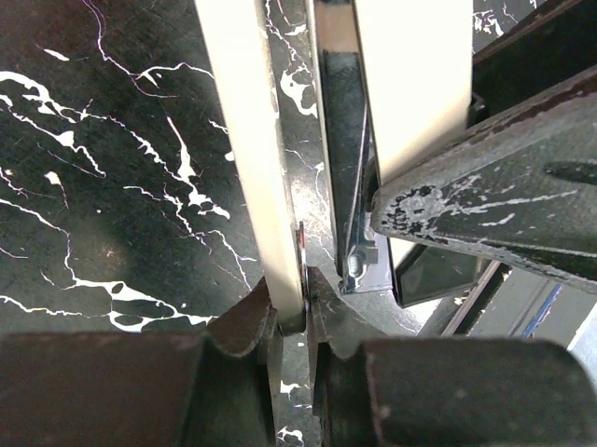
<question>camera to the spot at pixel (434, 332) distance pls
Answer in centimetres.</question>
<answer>30.1</answer>
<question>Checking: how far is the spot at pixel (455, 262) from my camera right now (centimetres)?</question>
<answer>10.2</answer>
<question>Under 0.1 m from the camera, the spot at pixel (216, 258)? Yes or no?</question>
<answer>No.</answer>
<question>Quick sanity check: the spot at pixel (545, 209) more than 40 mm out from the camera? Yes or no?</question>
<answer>Yes.</answer>
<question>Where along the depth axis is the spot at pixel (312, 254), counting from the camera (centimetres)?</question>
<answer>24.1</answer>
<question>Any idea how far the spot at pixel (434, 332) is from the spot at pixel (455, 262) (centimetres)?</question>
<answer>22.4</answer>
